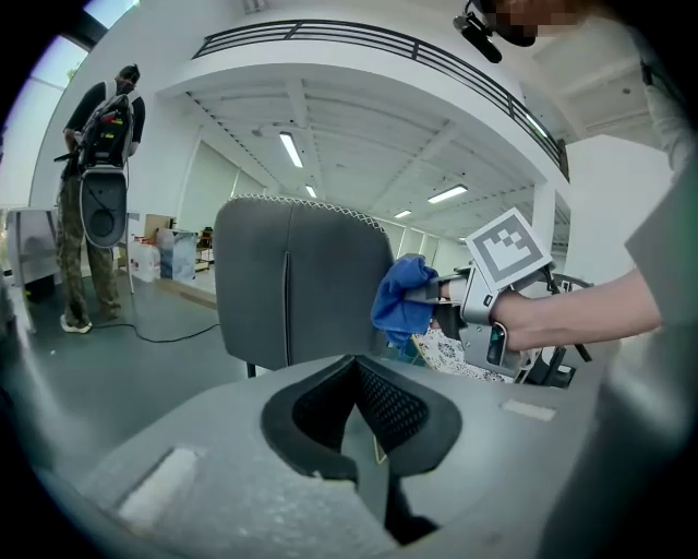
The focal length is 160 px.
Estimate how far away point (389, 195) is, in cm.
459.2
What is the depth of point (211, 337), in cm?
86.1
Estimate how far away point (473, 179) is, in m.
2.360
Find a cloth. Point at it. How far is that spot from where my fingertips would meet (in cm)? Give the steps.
Where the fingertips would meet: pixel (362, 352), depth ≈ 11.0 cm
Cloth: pixel (402, 304), depth ≈ 25.5 cm
Ahead = object depth - fingertip depth = 25.5 - 11.0 = 14.5 cm
Right of the fingertips ≈ 7.5 cm
Down from the fingertips ≈ -0.9 cm
Total distance = √(ahead² + right² + down²) = √(14.5² + 7.5² + (-0.9)²) = 16.3 cm
